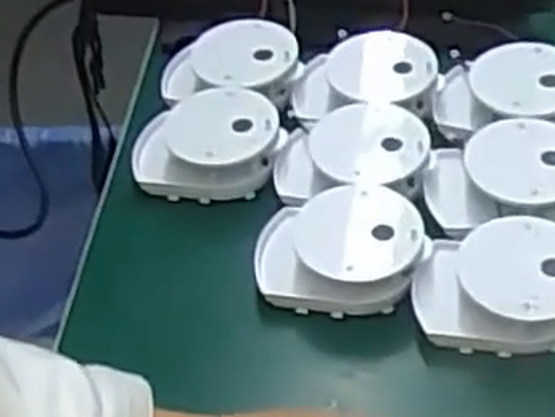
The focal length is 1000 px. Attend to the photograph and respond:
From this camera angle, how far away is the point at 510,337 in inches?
18.38

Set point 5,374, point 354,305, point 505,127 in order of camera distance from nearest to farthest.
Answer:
point 5,374 < point 354,305 < point 505,127

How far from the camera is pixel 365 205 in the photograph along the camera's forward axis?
0.51m

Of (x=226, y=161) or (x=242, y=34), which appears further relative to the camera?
(x=242, y=34)

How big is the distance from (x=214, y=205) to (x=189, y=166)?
2.9 centimetres

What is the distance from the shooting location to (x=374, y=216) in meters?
0.50

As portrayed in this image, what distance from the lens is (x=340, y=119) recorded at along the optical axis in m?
0.56

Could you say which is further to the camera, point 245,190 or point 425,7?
point 425,7

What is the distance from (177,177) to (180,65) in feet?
0.34

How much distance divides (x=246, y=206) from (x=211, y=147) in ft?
0.14

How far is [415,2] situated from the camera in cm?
66.5

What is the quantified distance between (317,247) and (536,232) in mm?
106

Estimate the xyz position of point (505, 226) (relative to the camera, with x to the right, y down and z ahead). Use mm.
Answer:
(113, 9, 492)

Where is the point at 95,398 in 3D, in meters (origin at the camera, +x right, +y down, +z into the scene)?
(-0.055, 0.057, 0.300)

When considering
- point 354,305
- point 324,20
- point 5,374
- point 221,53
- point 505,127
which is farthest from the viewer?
point 324,20

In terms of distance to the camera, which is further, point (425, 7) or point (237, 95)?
point (425, 7)

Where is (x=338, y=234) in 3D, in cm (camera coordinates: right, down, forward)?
(3.0, 1.3, 49.5)

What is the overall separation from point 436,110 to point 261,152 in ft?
0.35

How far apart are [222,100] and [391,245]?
5.99 inches

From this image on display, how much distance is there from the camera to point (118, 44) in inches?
28.11

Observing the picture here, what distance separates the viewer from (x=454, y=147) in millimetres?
559

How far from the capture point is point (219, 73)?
0.59 meters

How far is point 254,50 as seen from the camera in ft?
1.97
